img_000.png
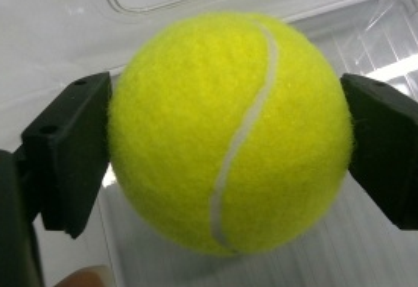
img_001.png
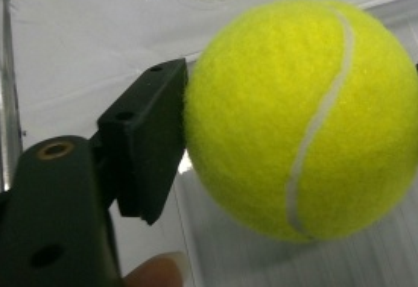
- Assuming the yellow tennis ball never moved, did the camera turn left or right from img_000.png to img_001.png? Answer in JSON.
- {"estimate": "left"}
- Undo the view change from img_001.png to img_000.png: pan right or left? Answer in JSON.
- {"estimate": "left"}
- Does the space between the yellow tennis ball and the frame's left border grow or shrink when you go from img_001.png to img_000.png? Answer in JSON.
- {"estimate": "shrink"}
